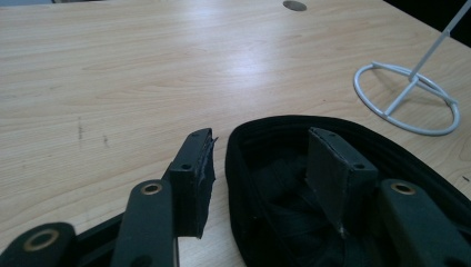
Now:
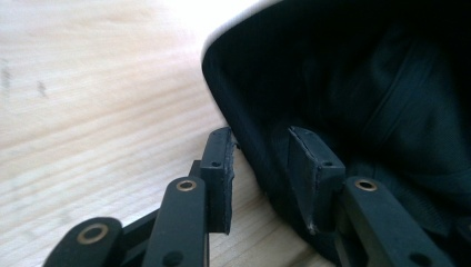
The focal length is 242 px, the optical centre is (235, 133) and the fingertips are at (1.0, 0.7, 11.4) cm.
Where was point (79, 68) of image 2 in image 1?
[133, 125]
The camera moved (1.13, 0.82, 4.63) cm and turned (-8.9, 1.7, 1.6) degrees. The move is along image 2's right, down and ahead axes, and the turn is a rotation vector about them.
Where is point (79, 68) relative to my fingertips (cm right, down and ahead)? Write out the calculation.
Same point in image 1: (133, 125)
Lens distortion: small
With the camera's turn undone = (133, 125) rotated by (8.9, -1.7, -1.6) degrees = (122, 90)
Disparity in x = 122 - 79 = 43 px
Pixels from centre = 122 - 235 = -113 px
Depth = (focal length · move right - pixels from centre · move ahead) / disparity = (242 · 1.13 - (-113) · 4.63) / 43 = (273.46 - (-523.19)) / 43 = 796.65 / 43 = 18.5 cm
Right of the camera ≈ -12.1 cm
Down from the camera ≈ -5.0 cm
From the fingertips = (right, down, depth) - fingertips = (-12.1, -5.0, 18.5) - (1.0, 0.7, 11.4) = (-13.1, -5.7, 7.1) cm
Between the fingers? no
